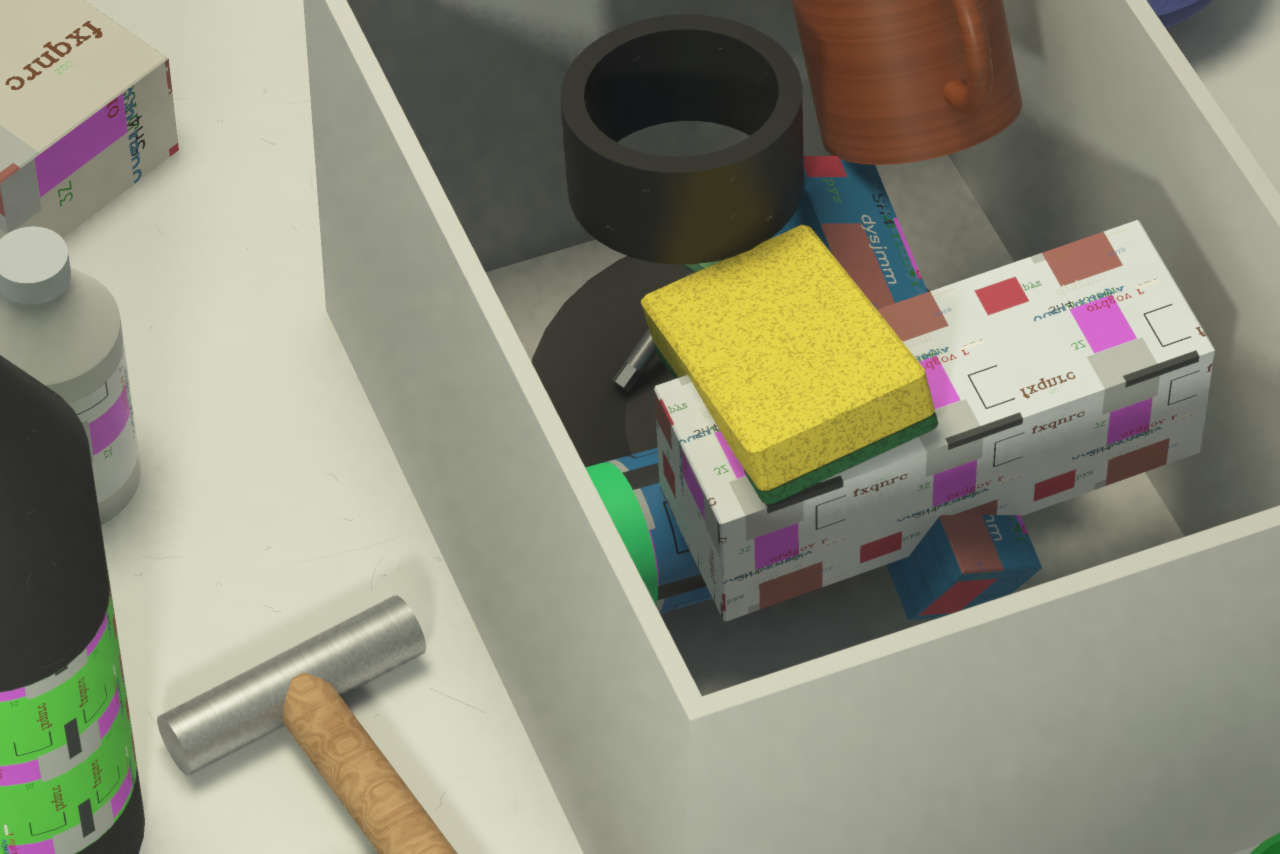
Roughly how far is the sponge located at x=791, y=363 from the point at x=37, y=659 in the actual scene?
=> 0.3 metres
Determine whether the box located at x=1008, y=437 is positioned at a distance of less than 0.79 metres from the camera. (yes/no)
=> no
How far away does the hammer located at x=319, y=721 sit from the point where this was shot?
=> 1.6 metres
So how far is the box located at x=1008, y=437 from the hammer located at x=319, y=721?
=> 0.3 metres
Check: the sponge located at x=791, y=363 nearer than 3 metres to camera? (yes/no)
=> yes
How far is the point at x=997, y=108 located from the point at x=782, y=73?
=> 0.1 metres
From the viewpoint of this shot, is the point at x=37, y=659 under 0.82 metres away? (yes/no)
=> no
